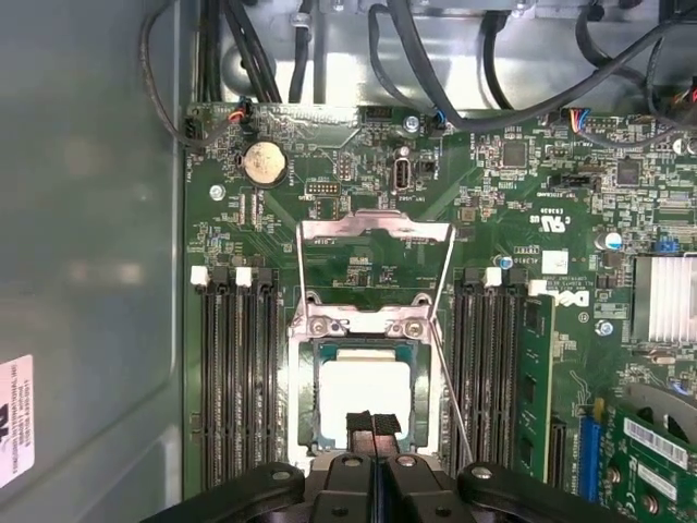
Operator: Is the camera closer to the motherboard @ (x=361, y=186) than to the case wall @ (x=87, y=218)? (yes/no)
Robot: no
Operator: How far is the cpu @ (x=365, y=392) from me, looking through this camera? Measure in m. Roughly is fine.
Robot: 0.21 metres
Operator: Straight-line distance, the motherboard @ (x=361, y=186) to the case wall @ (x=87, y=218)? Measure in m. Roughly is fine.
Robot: 0.12 metres
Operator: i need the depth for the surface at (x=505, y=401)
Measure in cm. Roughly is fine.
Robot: 22 centimetres
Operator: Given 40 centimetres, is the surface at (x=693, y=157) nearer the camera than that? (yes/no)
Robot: yes
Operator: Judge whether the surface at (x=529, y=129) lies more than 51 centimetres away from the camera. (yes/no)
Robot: no
